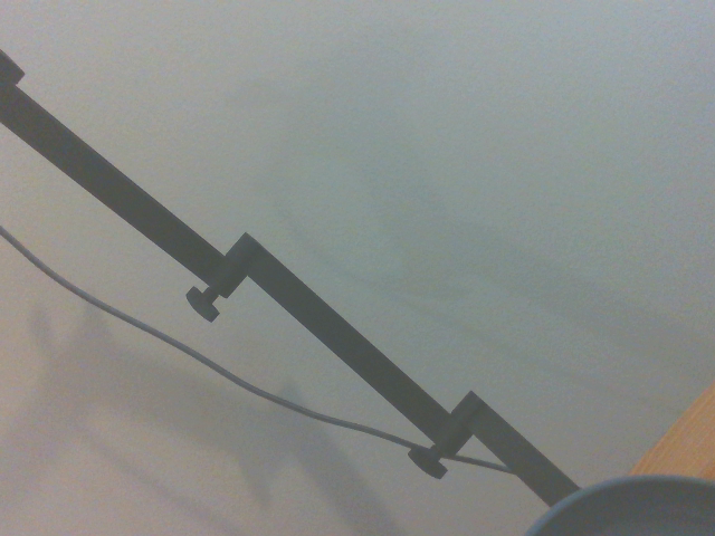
How far is the spot at pixel (604, 402) away from the spot at pixel (651, 162) (centimetres)?
Answer: The distance is about 26.0 centimeters.
Estimate depth: the spot at pixel (93, 503). Answer in centimetres.
Answer: It's roughly 65.8 centimeters from the lens.
Range to the spot at pixel (194, 340) (centimetres)?
Answer: 64.8 centimeters, roughly.
What's the z-distance of the spot at pixel (635, 266) from the camera (centimetres)?
Answer: Somewhere near 71.9 centimeters.
Depth check: which is nearer the camera, the spot at pixel (175, 241) or the spot at pixel (651, 162)?
Answer: The spot at pixel (175, 241) is nearer.
depth of the spot at pixel (272, 346)
Answer in centimetres.
Answer: I'd estimate 66.3 centimeters.
How far off is the spot at pixel (604, 402) from whoever took this picture (centimetres)?
Answer: Somewhere near 74.1 centimeters.
